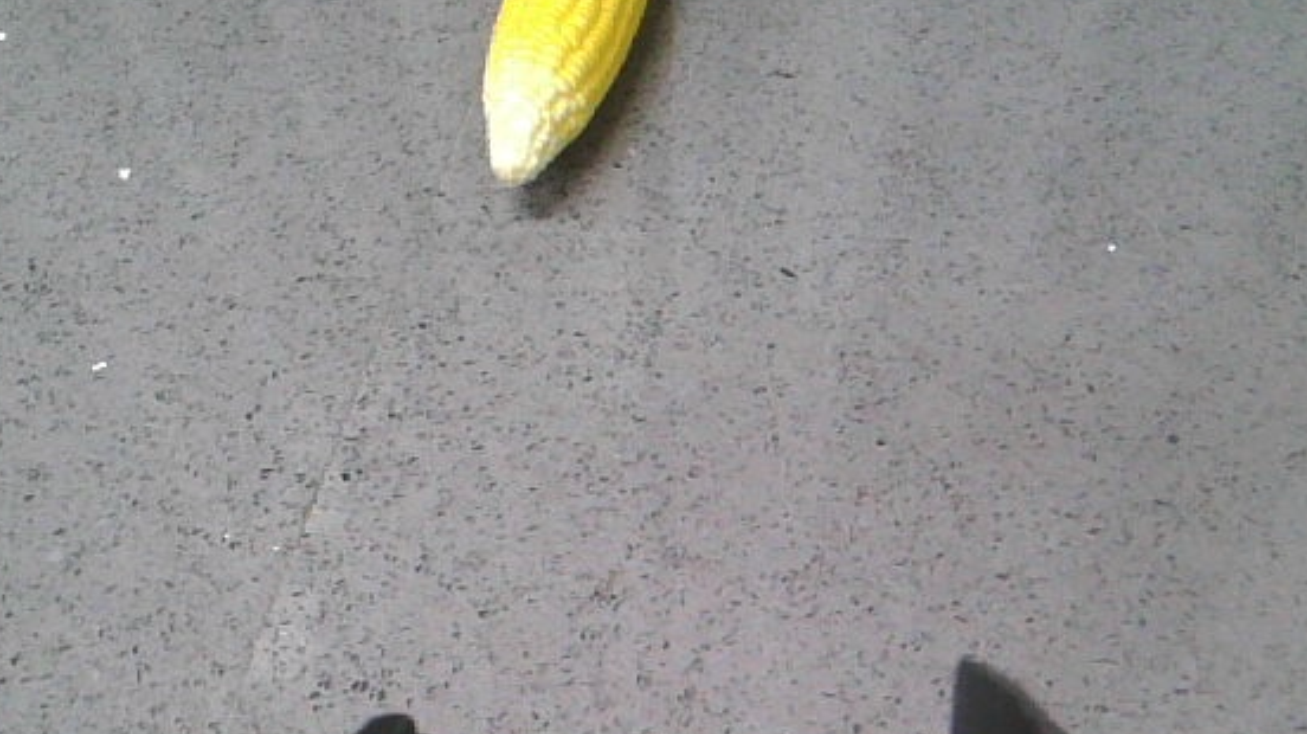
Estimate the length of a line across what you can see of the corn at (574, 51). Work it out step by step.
True size ≈ 4.5 cm
Edges: (496, 21), (621, 70)
Apparent size = √((621 − 496)² + (70 − 21)²) = 134 px
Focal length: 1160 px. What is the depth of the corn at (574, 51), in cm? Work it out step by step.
Depth = focal length × true size ÷ apparent size = 1160 × 4.5 ÷ 134 = 39.0 cm
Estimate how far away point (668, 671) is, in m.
0.286
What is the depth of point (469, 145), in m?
0.415
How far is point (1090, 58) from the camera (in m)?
0.446
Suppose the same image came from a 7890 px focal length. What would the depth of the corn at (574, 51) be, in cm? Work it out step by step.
Depth = focal length × true size ÷ apparent size = 7890 × 4.5 ÷ 134 = 265.0 cm
